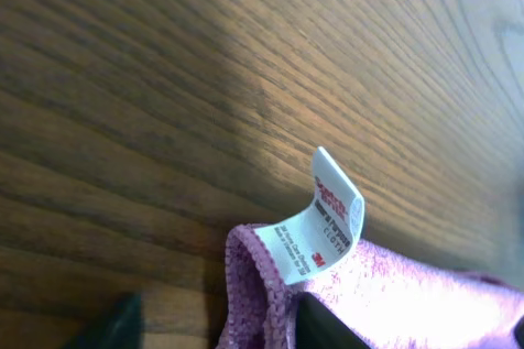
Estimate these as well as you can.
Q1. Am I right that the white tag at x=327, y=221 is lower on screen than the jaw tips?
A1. No.

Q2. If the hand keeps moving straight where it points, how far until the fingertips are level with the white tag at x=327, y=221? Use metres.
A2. Roughly 0.018 m.

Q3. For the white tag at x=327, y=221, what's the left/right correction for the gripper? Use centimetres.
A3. Should be 3.4 cm to the right.

